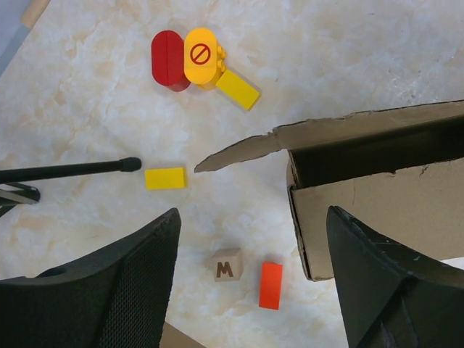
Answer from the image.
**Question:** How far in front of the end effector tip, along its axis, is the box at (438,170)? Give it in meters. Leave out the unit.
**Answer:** 0.032

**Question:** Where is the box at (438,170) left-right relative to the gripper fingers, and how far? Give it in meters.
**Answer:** right by 0.103

